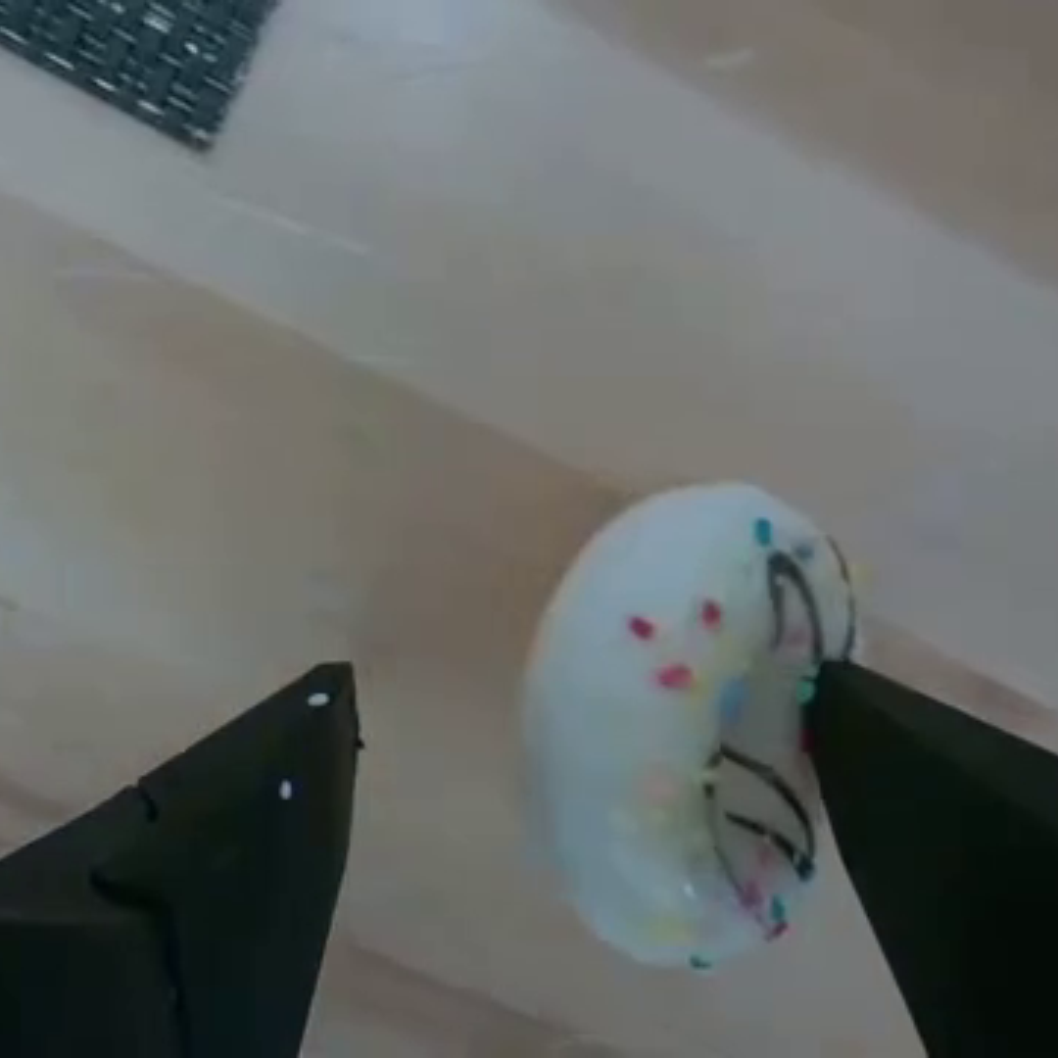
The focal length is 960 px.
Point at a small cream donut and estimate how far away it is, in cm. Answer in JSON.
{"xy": [683, 721], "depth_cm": 10.6}
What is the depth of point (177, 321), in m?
0.11
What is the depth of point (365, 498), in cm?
11.1
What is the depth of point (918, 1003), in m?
0.09
